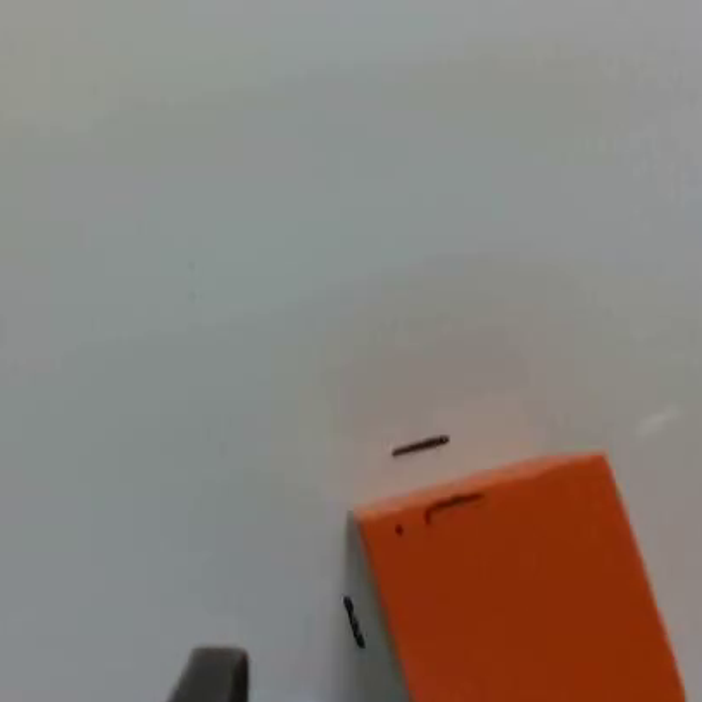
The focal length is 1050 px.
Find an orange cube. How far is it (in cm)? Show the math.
Position in the image: (518, 599)
Opposite edges: (393, 643), (644, 572)
Apparent size = √((644 − 393)² + (643 − 572)²) = 261 px
Physical size ≈ 4.7 cm
Depth = focal length × physical size ÷ apparent size = 1050 × 4.7 ÷ 261 = 18.9 cm
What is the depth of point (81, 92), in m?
0.259
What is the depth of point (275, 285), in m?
0.252
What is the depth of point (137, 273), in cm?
25.3
